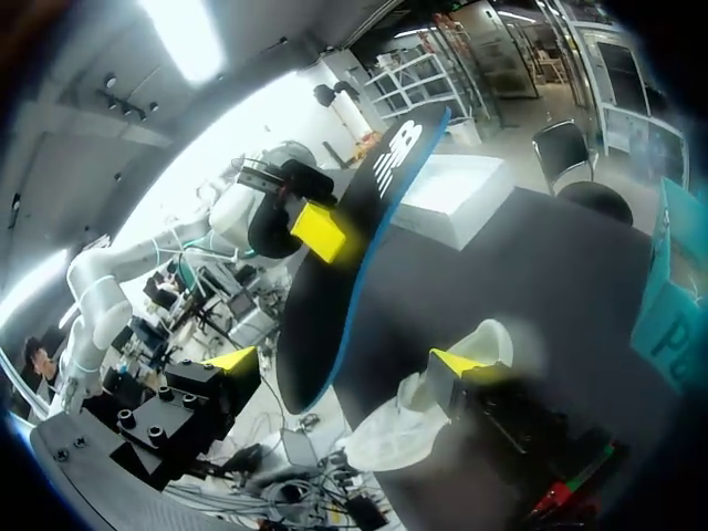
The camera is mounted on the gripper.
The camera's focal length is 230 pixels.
Q: Would point (541, 260) be farther from the viewpoint than point (497, 193)?
A: No.
Q: Looking at this photo, is point (478, 99) farther from the camera than point (262, 366)?
A: Yes.
Q: depth from camera for point (535, 329)
A rough figure will do.
A: 28 centimetres, roughly.
Q: Point (500, 218) and point (541, 260): distance? A rough figure will do.
A: approx 17 centimetres
Q: Quick check: how far is point (160, 168) from point (262, 366)? A rough figure will do.
A: I'd say 452 centimetres.
